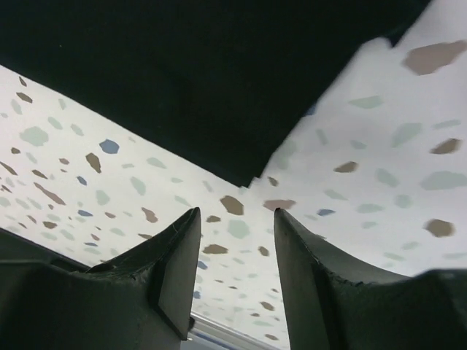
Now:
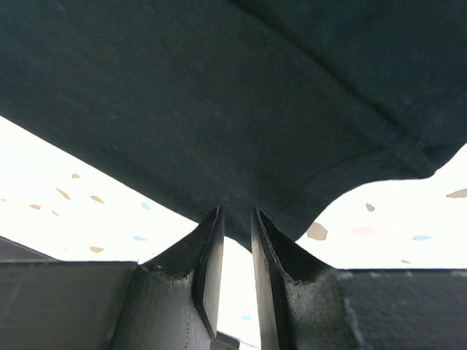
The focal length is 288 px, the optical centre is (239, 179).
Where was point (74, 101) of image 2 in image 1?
out of view
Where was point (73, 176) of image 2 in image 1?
[13, 150]
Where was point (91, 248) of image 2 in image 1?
[45, 223]
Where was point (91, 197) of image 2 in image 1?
[33, 171]
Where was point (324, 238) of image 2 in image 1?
[242, 213]
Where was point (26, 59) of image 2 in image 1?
out of view
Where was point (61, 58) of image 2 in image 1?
out of view
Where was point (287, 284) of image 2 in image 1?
on the gripper
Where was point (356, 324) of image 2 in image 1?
on the gripper
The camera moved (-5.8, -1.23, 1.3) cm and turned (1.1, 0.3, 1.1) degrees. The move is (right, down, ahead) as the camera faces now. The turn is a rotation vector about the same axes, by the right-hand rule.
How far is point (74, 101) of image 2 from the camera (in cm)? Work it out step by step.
In image 1: out of view, so can't triangulate
Estimated depth ≈ 16.1 cm
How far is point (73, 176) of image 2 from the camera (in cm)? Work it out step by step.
In image 1: (13, 150)
Lens distortion: small
Corrected for the turn = (13, 150) rotated by (-1.1, -0.3, -1.1) degrees = (10, 160)
Shift in x = 10 − 73 = -63 px
Pixels from centre = 10 − 239 = -229 px
Depth = (focal length × move right − pixels from centre × move ahead) / shift = (288 × (-5.8) − (-229) × 1.3) / (-63) = (-1670.4 − (-297.7)) / (-63) = -1372.7 / (-63) = 21.8 cm
